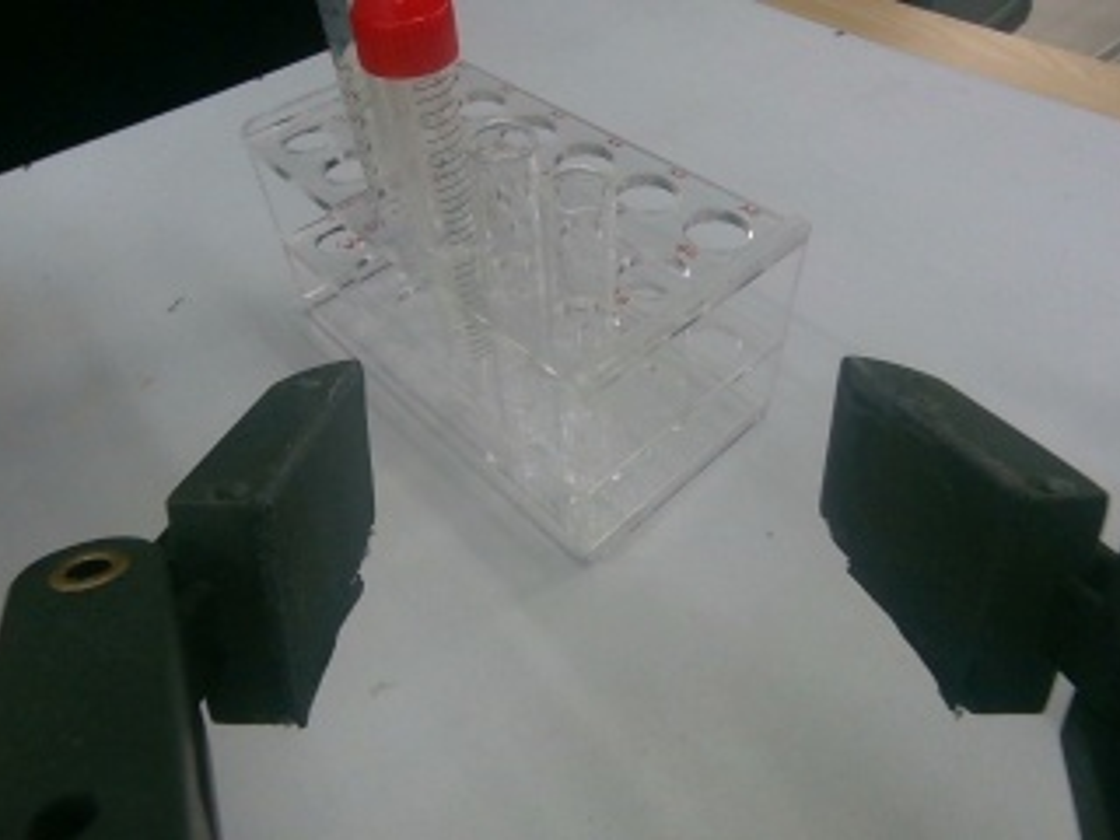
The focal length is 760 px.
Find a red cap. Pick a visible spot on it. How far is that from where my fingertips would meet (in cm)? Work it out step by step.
Where the fingertips would meet: at (605, 478), depth ≈ 11.2 cm
Red cap: at (393, 43), depth ≈ 14.8 cm
Ahead = object depth − fingertip depth = 14.8 − 11.2 = 3.6 cm
Right of the fingertips ≈ -3.8 cm
Down from the fingertips ≈ -8.2 cm
Straight-line distance = √(ahead² + right² + down²) = √(3.6² + (-3.8)² + (-8.2)²) = 9.7 cm
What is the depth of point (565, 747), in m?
0.179
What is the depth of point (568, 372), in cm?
16.2
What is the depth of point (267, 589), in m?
0.073
